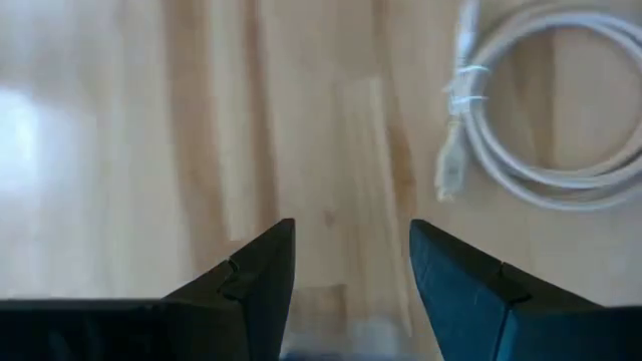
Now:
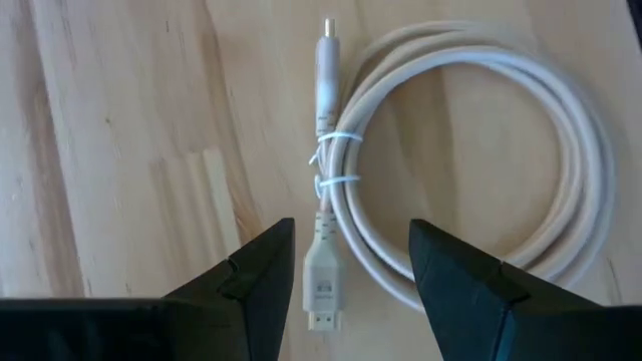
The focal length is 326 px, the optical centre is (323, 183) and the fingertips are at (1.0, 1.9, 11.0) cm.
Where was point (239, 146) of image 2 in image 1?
[394, 81]
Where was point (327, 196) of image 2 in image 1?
[460, 111]
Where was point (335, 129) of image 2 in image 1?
[472, 64]
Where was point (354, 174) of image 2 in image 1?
[483, 95]
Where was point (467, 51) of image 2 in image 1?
[576, 14]
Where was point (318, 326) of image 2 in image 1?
[444, 198]
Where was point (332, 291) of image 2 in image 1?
[459, 175]
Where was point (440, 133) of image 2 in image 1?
[546, 79]
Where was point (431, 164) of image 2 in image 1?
[537, 101]
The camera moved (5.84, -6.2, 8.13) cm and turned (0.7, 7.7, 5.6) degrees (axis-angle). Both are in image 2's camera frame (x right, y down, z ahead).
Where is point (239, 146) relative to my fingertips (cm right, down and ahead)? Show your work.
Match in image 1: (394, 81)
Lens distortion: small
Without the rotation = (394, 81) rotated by (-0.7, -7.7, -5.6) degrees = (339, 83)
Shift in x = 339 − 239 = 100 px
Pixels from centre = 339 − 323 = 16 px
Depth = (focal length × move right − pixels from centre × move ahead) / shift = (326 × 5.84 − 16 × 8.13) / 100 = (1903.84 − 130.08) / 100 = 1773.76 / 100 = 17.7 cm
Right of the camera = (x − centre x) × depth / focal length = (239 − 323) × 17.7 / 326 = -4.6 cm
Down from the camera = (y − centre y) × depth / focal length = (146 − 183) × 17.7 / 326 = -2.0 cm
Offset = (right, down, depth) − fingertips = (-4.6, -2.0, 17.7) − (1.0, 1.9, 11.0) = (-5.6, -3.9, 6.7) cm
Between the fingers? no
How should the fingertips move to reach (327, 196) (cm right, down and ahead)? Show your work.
Match in image 1: (460, 111)
Lens distortion: small
Without the rotation = (460, 111) rotated by (-0.7, -7.7, -5.6) degrees = (404, 108)
Shift in y = 108 − 196 = -88 px
Pixels from centre = 108 − 183 = -75 px
Depth = (focal length × move down − pixels from centre × move ahead) / shift = (326 × (-6.2) − (-75) × 8.13) / (-88) = (-2021.2 − (-609.75)) / (-88) = -1411.45 / (-88) = 16.0 cm
Right of the camera = (x − centre x) × depth / focal length = (327 − 323) × 16.0 / 326 = 0.2 cm
Down from the camera = (y − centre y) × depth / focal length = (196 − 183) × 16.0 / 326 = 0.6 cm
Offset = (right, down, depth) − fingertips = (0.2, 0.6, 16.0) − (1.0, 1.9, 11.0) = (-0.8, -1.3, 5.0) cm
Between the fingers? no
